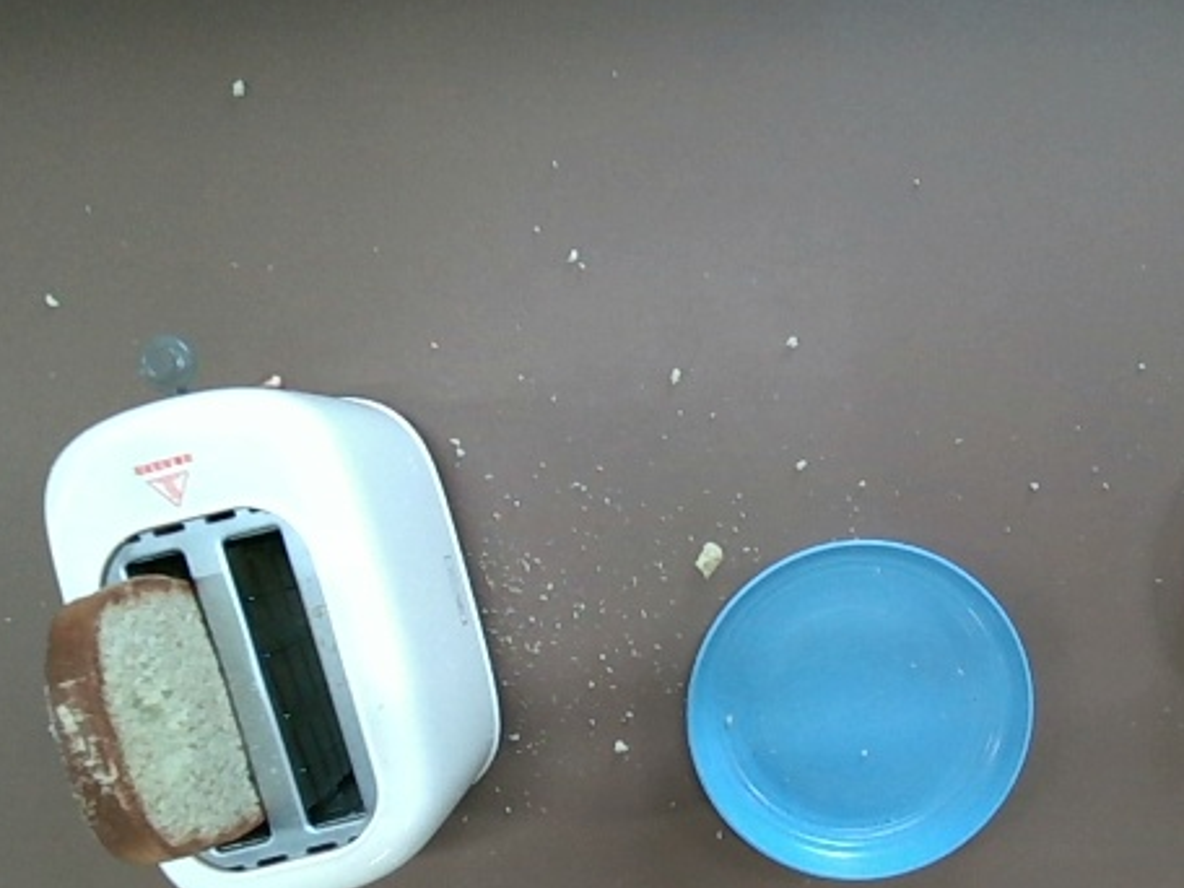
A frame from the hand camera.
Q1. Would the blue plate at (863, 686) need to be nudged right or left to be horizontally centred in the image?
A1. left

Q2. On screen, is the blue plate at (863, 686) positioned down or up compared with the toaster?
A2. down

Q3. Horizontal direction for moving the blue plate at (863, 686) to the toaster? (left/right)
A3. left

